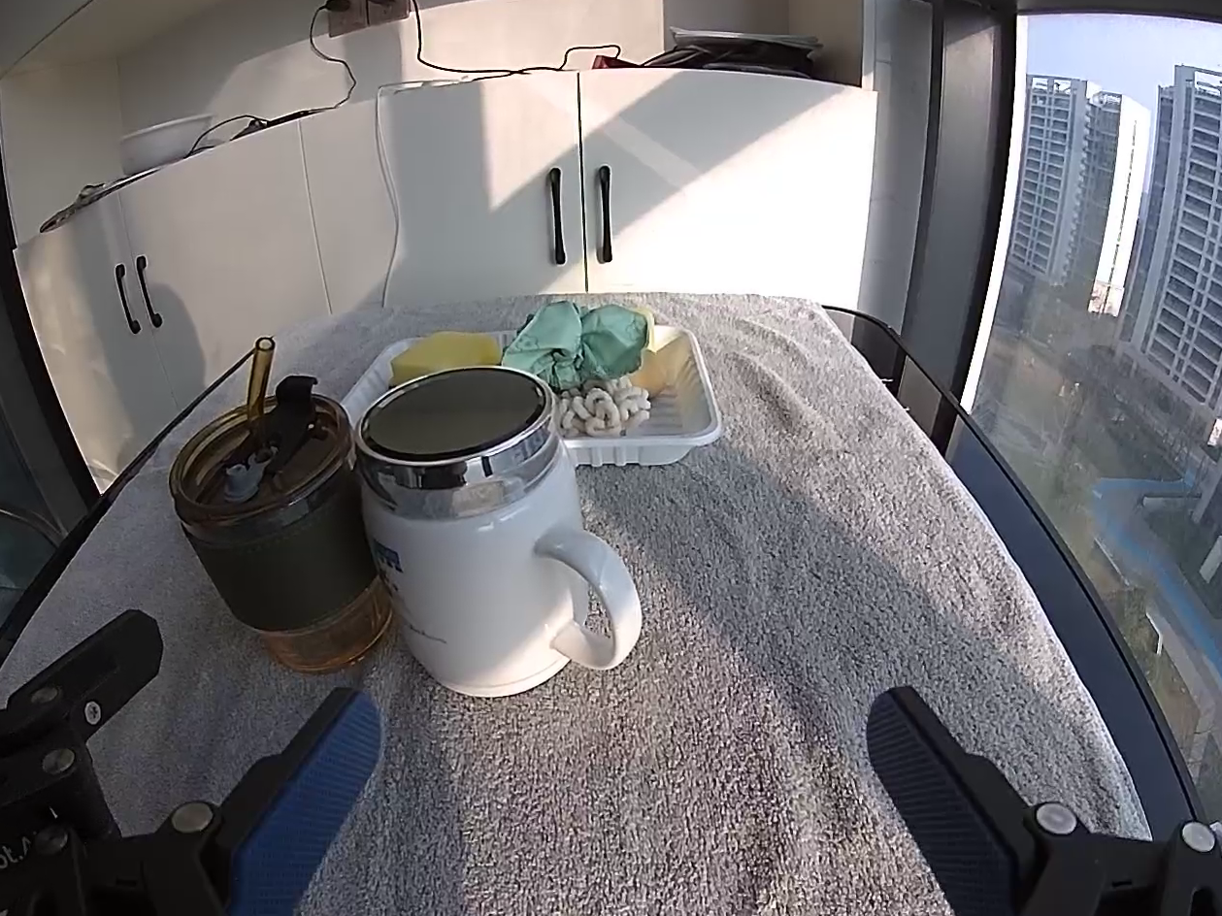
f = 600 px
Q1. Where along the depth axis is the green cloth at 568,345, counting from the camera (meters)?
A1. About 0.375 meters

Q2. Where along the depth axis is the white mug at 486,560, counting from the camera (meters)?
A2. About 0.204 meters

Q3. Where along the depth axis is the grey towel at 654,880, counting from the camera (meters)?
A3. About 0.186 meters

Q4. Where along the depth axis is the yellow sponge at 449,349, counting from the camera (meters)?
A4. About 0.424 meters

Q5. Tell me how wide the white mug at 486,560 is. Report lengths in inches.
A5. About 3.2 inches

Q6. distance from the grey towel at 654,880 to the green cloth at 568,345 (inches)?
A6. About 12.3 inches

